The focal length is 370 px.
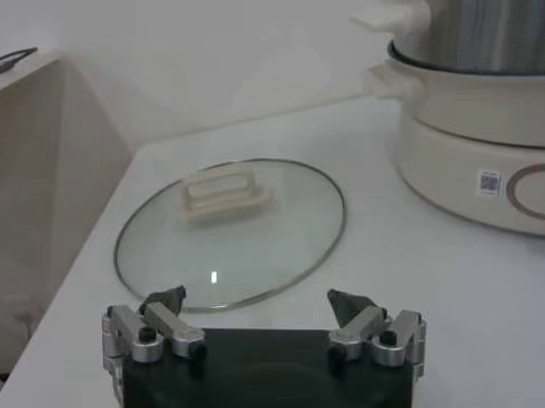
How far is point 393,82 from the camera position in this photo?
1.156ft

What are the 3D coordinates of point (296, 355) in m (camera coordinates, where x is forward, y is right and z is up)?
(0.149, 0.010, -0.061)

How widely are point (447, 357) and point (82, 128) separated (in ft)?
2.31

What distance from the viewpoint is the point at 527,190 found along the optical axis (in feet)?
1.03

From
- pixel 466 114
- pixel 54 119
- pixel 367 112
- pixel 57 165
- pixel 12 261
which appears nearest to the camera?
pixel 466 114

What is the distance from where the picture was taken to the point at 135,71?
641 millimetres

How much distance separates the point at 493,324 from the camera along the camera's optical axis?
0.929ft

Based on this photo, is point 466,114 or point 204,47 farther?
point 204,47

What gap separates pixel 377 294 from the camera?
0.32 metres

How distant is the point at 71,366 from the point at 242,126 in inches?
18.97

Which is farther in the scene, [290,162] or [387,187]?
[290,162]

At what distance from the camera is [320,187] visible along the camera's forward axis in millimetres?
464

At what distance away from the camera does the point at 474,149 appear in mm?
325

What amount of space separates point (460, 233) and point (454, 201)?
3.1 centimetres

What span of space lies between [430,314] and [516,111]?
167 mm

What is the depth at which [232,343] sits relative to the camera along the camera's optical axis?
15.5 cm

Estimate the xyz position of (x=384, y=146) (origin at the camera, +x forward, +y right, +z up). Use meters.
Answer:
(0.518, 0.153, 0.079)

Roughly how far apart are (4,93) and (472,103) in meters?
0.75

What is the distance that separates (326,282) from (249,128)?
0.40 m

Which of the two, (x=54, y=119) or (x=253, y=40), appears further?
(x=54, y=119)

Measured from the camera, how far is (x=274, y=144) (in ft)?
1.94

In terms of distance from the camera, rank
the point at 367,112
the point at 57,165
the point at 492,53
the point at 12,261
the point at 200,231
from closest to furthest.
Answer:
the point at 492,53 < the point at 200,231 < the point at 367,112 < the point at 57,165 < the point at 12,261

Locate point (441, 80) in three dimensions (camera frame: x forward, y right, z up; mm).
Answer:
(314, 139, 102)
